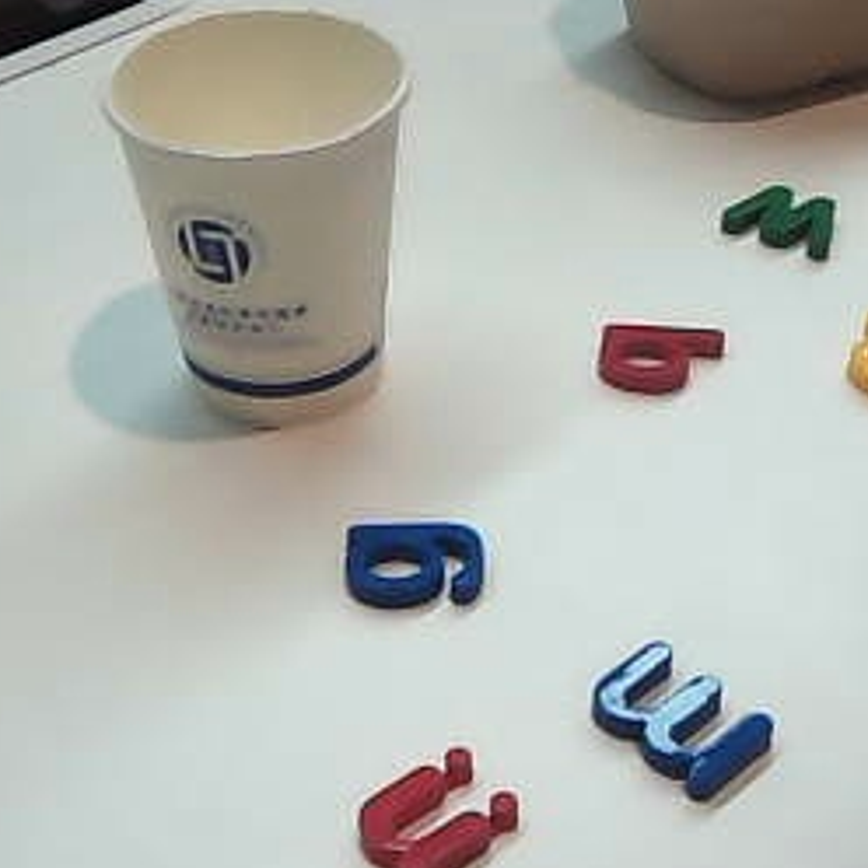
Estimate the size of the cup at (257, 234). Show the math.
Actual span ≈ 10.3 cm
Opposite edges: (257, 12), (257, 421)
Span in the image = 421 − 12 = 409 px
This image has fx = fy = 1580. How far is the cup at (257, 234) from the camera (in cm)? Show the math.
Depth = focal length × actual span / span in the image = 1580 × 10.3 / 409 = 39.8 cm
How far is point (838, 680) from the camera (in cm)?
33.3
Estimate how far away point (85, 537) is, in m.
0.38
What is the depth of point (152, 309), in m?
0.45
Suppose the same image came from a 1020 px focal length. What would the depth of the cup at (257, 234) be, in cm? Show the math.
Depth = focal length × actual span / span in the image = 1020 × 10.3 / 409 = 25.7 cm
